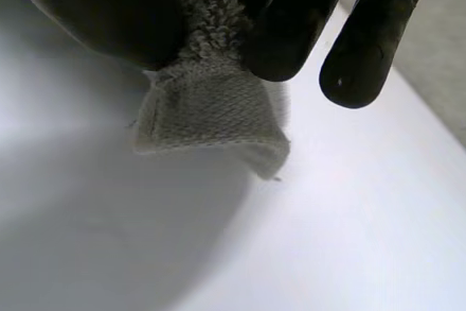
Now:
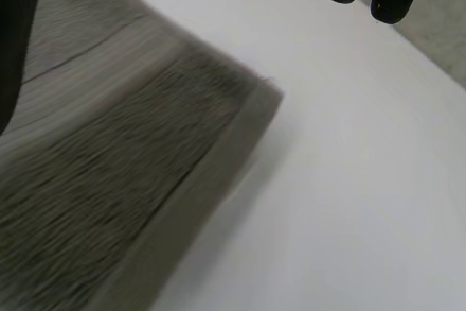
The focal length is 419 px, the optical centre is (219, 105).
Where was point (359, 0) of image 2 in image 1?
[450, 135]
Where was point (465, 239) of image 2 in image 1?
out of view
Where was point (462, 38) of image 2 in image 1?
out of view
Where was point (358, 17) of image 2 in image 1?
[450, 151]
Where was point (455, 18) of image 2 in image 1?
out of view
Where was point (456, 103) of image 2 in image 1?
out of view
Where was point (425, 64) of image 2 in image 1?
out of view
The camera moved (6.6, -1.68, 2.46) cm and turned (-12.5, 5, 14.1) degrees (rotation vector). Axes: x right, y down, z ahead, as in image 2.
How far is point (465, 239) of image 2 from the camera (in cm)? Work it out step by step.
Same point in image 1: out of view, so can't triangulate
Estimated depth ≈ 33.6 cm
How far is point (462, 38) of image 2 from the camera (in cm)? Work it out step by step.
Same point in image 1: out of view, so can't triangulate
Estimated depth ≈ 54.3 cm
